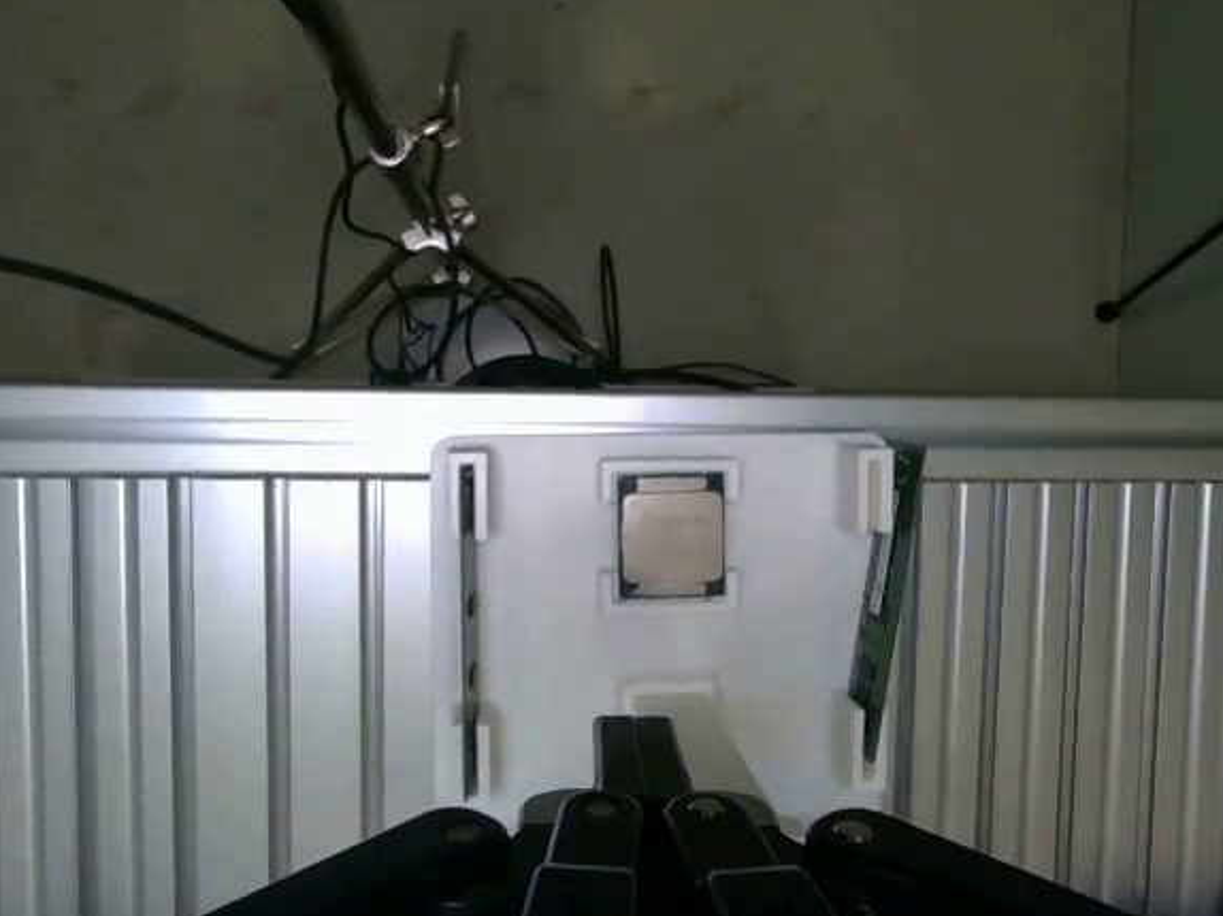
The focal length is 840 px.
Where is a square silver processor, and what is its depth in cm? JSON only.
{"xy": [672, 520], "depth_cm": 34.6}
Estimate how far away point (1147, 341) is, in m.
1.239
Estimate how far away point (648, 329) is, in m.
1.227
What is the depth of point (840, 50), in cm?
125.2
